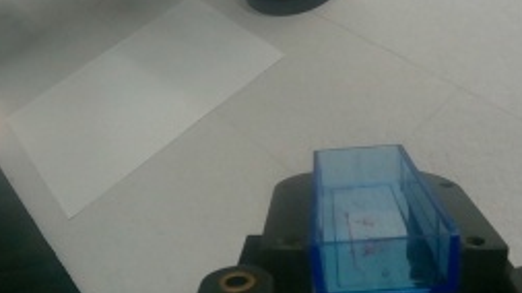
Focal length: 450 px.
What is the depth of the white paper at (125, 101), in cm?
26.9
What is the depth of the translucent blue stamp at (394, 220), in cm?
8.3
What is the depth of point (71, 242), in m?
0.22
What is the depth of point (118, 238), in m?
0.21
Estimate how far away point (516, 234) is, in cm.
18.2
